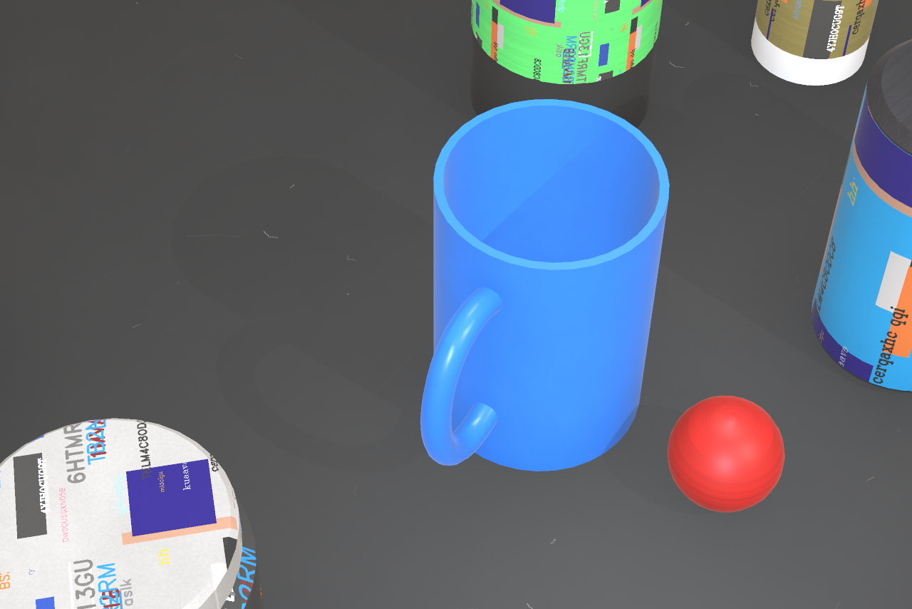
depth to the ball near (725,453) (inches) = 24
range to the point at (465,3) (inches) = 31
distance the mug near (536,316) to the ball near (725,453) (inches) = 3
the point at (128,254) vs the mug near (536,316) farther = point at (128,254)
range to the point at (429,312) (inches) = 27
